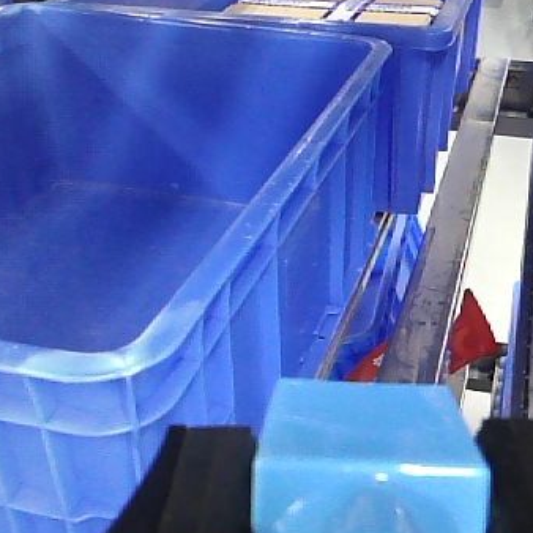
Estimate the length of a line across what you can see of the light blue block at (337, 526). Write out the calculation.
Real size ≈ 2.8 cm
Endpoints: (253, 526), (486, 526)
Size in pixels = 486 - 253 = 233 px
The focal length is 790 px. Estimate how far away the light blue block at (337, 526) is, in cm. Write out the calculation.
Depth = focal length * real size / size in pixels = 790 * 2.8 / 233 = 9.5 cm
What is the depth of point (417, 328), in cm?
51.3
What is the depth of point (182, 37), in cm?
61.5
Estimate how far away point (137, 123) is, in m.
0.669
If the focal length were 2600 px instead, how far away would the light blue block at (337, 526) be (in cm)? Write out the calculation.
Depth = focal length * real size / size in pixels = 2600 * 2.8 / 233 = 31.2 cm
